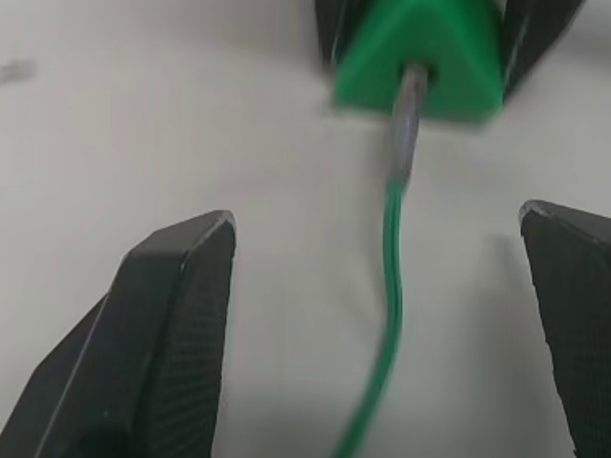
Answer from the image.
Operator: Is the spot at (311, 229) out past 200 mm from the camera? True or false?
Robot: false
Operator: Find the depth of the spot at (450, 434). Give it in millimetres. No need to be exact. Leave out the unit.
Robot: 91
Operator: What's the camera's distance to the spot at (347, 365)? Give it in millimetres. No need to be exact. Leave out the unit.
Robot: 96
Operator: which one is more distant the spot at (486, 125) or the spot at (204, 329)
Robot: spot at (486, 125)
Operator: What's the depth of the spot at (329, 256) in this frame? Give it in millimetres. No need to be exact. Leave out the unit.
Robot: 104
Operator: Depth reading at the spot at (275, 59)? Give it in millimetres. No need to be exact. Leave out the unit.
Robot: 122
